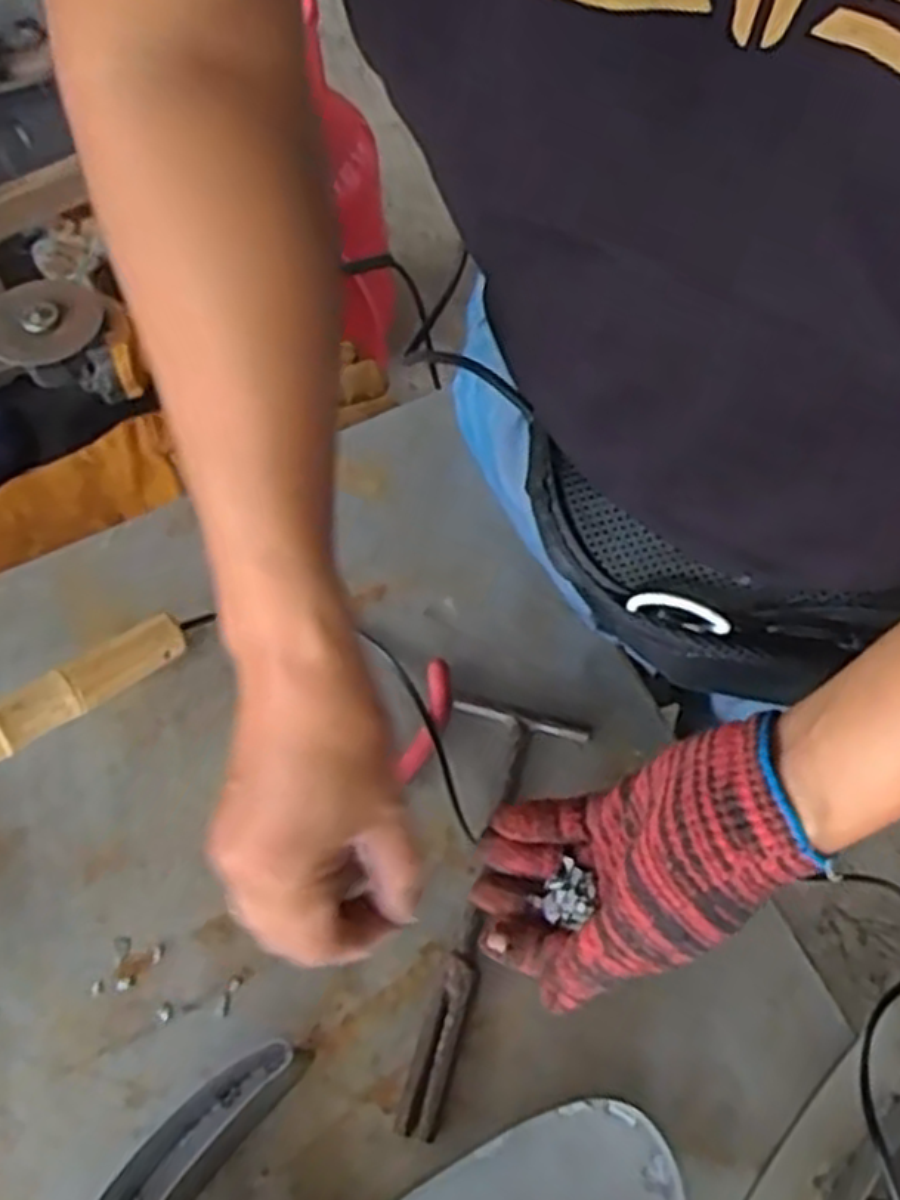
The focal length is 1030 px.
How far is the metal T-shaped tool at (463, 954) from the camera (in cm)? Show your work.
Edge pixels: (559, 719), (399, 1134)
Actual size parallel to the image plane ≈ 23.3 cm
Size in pixels = sqrt((559 - 399)^2 + (1134 - 719)^2) = 445 px
Distance = focal length * actual size / size in pixels = 1030 * 23.3 / 445 = 53.9 cm
